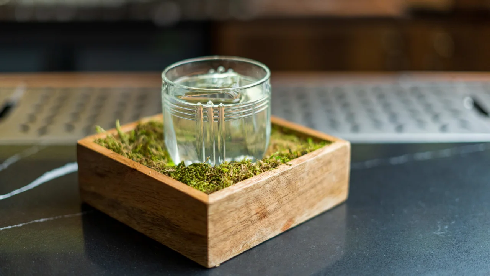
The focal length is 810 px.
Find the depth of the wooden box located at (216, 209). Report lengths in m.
around 0.540 m
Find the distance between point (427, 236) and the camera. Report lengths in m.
around 0.601 m
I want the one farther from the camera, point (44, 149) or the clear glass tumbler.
point (44, 149)
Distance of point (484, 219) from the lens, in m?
around 0.628 m
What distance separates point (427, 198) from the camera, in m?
around 0.663 m
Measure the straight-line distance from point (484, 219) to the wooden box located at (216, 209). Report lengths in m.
around 0.224 m
